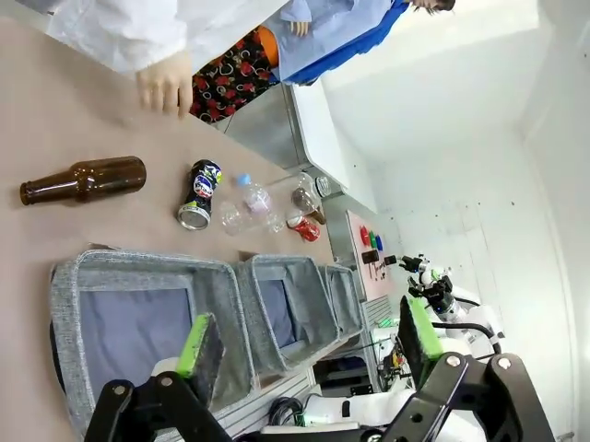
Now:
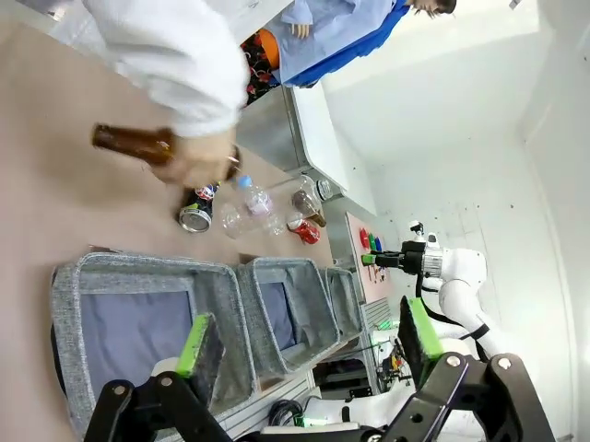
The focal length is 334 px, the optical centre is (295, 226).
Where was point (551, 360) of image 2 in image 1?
[552, 358]
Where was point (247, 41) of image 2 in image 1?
[245, 39]
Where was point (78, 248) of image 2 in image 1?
[77, 245]
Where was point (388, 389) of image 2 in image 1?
[389, 386]
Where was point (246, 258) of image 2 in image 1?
[245, 255]
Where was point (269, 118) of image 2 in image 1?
[269, 116]
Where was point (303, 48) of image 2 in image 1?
[302, 45]
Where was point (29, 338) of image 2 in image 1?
[29, 335]
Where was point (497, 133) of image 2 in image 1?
[497, 131]
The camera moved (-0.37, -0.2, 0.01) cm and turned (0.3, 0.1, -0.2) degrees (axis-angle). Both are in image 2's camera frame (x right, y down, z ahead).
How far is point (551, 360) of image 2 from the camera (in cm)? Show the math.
Same point in image 1: (552, 358)
Lens distortion: too large to triangulate
Estimated depth ≈ 258.6 cm
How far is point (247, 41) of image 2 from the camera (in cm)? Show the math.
Same point in image 1: (245, 39)
Lens distortion: too large to triangulate
Estimated depth ≈ 110.1 cm
